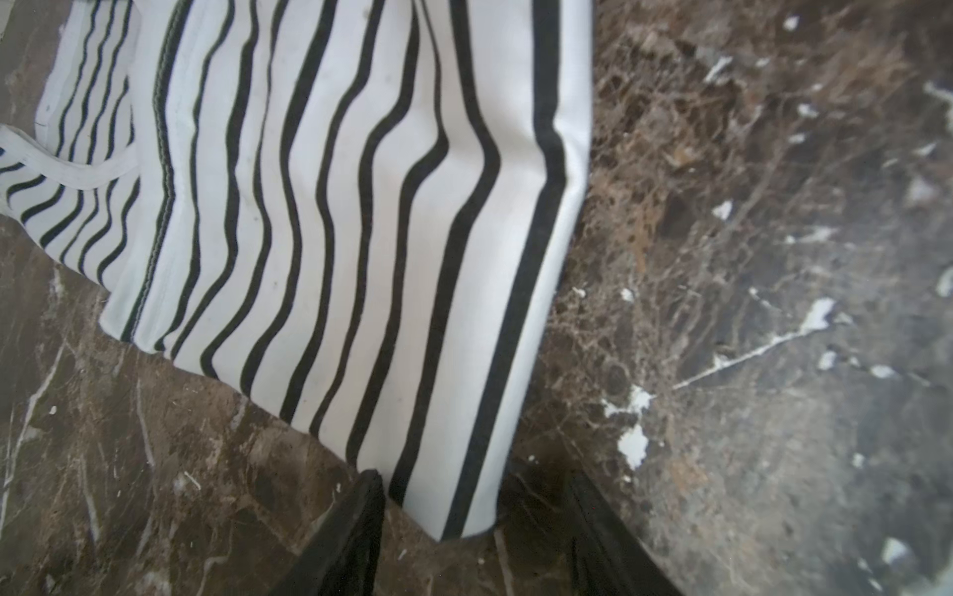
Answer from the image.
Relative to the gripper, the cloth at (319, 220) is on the left.
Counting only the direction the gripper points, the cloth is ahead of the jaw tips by 63 mm.
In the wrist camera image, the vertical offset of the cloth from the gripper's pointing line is 55 mm up.
